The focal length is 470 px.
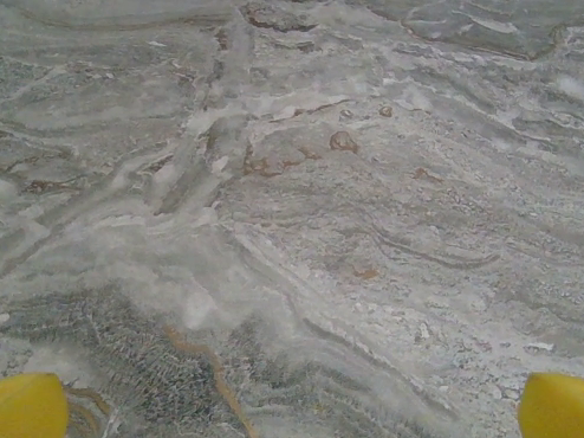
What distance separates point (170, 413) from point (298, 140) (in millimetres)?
138

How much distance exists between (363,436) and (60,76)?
0.801 feet

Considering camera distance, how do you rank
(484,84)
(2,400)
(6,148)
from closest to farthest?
(2,400) → (6,148) → (484,84)

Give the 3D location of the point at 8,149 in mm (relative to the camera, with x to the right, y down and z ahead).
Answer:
(-139, -34, 223)

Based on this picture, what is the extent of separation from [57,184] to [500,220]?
0.651 ft

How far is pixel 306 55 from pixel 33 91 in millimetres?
156

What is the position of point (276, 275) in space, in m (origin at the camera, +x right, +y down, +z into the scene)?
(-0.006, 0.022, 0.182)

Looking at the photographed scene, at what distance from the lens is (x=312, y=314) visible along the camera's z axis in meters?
0.17

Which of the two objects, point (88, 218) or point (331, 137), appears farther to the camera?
point (331, 137)

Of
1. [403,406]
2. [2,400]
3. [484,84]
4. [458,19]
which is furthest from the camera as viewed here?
[458,19]

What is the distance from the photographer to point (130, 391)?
15.2 cm

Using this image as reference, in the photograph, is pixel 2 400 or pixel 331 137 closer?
pixel 2 400

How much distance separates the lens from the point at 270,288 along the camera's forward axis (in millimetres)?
178

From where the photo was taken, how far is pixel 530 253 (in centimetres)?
19.0

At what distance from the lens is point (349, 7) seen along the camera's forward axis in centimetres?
31.3

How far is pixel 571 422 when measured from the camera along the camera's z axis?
0.254ft

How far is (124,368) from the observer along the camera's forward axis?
6.19 inches

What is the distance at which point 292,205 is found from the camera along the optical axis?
0.20m

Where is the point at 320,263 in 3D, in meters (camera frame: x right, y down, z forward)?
(0.011, 0.018, 0.185)

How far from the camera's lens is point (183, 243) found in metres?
0.19

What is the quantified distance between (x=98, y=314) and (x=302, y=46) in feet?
0.64

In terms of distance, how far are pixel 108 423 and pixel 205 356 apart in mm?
37
